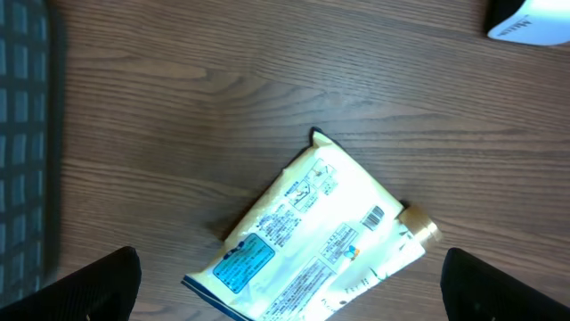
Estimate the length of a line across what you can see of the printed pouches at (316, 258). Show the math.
Physical size: about 14.9 cm
Edge pixels: (255, 205), (359, 295)
Size in the image = sqrt((359 - 255)^2 + (295 - 205)^2) = 138 px
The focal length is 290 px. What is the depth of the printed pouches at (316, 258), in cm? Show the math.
Depth = focal length * physical size / size in the image = 290 * 14.9 / 138 = 31.3 cm
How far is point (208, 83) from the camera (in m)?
0.318
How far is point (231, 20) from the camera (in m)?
0.310
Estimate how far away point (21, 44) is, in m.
0.234
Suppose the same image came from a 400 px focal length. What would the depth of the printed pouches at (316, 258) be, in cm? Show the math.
Depth = focal length * physical size / size in the image = 400 * 14.9 / 138 = 43.2 cm
